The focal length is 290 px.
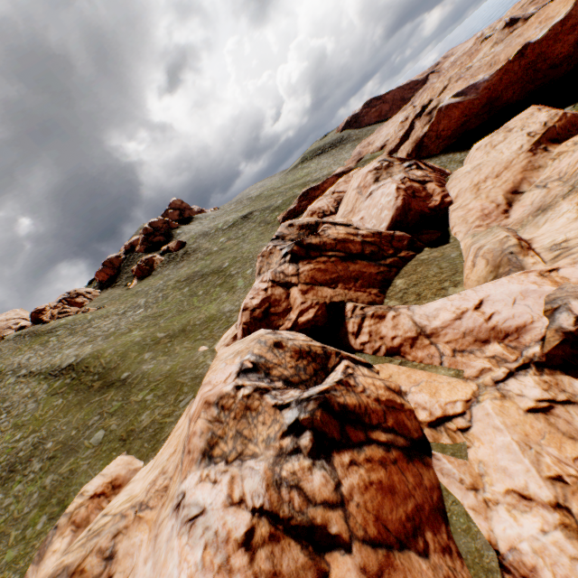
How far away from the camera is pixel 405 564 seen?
8.33 metres

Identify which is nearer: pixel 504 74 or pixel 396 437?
pixel 396 437

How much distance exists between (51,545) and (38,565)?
30.8 inches

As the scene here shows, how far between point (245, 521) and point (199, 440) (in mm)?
3838

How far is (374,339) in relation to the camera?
18.6m

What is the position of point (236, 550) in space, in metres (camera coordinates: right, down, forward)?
(-1.46, 7.24, 8.01)

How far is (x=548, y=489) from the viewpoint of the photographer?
29.5ft

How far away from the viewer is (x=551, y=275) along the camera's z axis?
45.5ft

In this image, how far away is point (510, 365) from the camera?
43.0 feet

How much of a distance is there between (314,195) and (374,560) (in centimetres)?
4961

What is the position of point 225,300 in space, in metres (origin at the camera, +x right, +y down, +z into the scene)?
(-7.72, 1.37, 35.03)

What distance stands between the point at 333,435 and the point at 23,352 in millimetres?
51705

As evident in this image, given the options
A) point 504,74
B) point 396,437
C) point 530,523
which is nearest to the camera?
point 530,523

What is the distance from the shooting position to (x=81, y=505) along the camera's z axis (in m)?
15.9

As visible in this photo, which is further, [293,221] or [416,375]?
[293,221]

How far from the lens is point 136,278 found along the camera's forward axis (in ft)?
198

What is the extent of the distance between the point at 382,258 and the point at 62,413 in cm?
3289

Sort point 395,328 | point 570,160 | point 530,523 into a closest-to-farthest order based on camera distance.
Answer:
1. point 530,523
2. point 395,328
3. point 570,160

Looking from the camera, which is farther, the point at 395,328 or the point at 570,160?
the point at 570,160

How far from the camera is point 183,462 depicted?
40.1 feet

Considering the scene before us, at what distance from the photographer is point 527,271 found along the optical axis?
1479cm

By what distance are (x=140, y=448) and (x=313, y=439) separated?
16.5m

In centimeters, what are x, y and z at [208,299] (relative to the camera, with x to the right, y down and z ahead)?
(-1059, 136, 3788)
